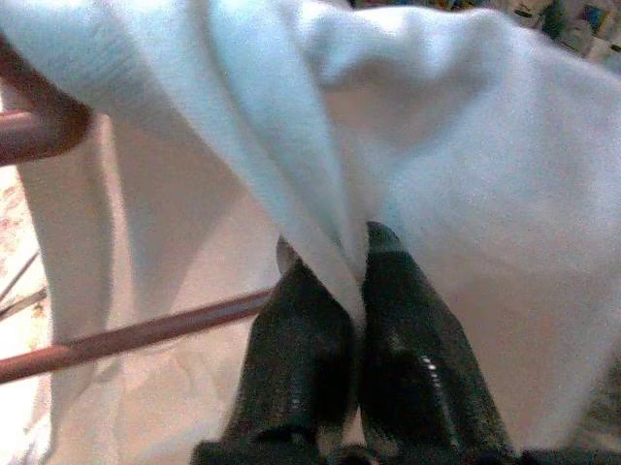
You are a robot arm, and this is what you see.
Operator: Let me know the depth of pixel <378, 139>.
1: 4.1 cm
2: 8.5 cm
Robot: 2: 8.5 cm
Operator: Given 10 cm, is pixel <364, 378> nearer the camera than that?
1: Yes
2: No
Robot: 1: Yes
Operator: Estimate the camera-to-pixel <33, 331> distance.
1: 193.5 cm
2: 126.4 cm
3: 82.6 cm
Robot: 3: 82.6 cm
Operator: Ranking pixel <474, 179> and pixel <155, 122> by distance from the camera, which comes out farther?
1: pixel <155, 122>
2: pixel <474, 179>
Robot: 2: pixel <474, 179>
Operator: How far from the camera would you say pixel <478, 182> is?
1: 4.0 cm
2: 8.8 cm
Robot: 2: 8.8 cm
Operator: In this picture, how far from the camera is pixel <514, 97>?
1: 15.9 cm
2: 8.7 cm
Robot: 2: 8.7 cm
